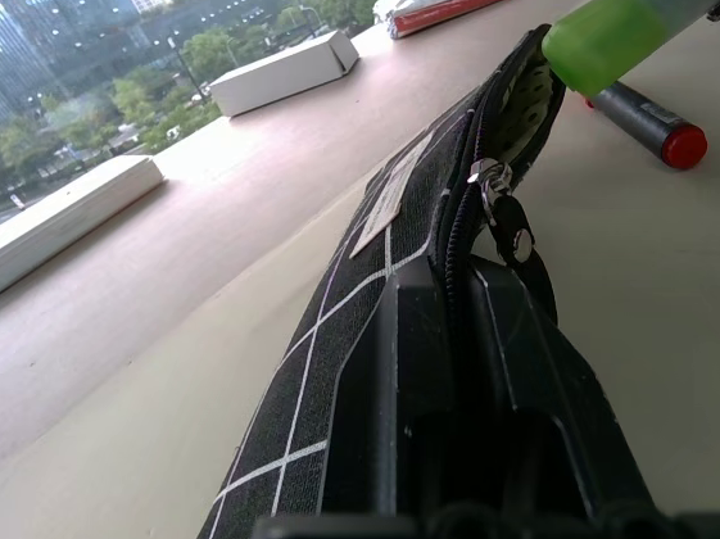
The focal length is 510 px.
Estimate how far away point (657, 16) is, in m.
0.129
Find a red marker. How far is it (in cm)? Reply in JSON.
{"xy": [651, 125], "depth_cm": 18.8}
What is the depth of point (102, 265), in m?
0.324
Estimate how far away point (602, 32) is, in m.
0.125
